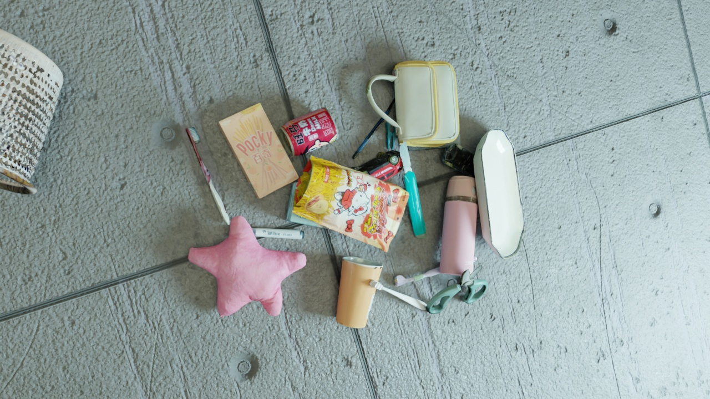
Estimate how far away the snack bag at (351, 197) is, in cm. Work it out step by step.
Opposite edges: (298, 179), (401, 220)
Real span parallel to the image plane ≈ 20.0 cm
Span in the image = √((401 − 298)² + (220 − 179)²) = 111 px
Focal length ≈ 510 px
Distance from the camera = focal length × real span / span in the image = 510 × 20.0 / 111 = 91.9 cm
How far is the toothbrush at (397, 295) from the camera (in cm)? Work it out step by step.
Opposite edges: (369, 281), (426, 307)
Real span parallel to the image plane ≈ 12.0 cm
Span in the image = √((426 − 369)² + (307 − 281)²) = 63 px
Distance from the camera = focal length × real span / span in the image = 510 × 12.0 / 63 = 97.1 cm
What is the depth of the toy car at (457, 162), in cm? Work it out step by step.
Opposite edges: (442, 153), (473, 172)
Real span parallel to the image plane ≈ 7.6 cm
Span in the image = √((473 − 442)² + (172 − 153)²) = 36 px
Distance from the camera = focal length × real span / span in the image = 510 × 7.6 / 36 = 107.7 cm
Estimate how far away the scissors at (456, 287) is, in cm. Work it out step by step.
Opposite edges: (426, 305), (488, 283)
Real span parallel to the image plane ≈ 12.9 cm
Span in the image = √((488 − 426)² + (305 − 283)²) = 66 px
Distance from the camera = focal length × real span / span in the image = 510 × 12.9 / 66 = 99.7 cm
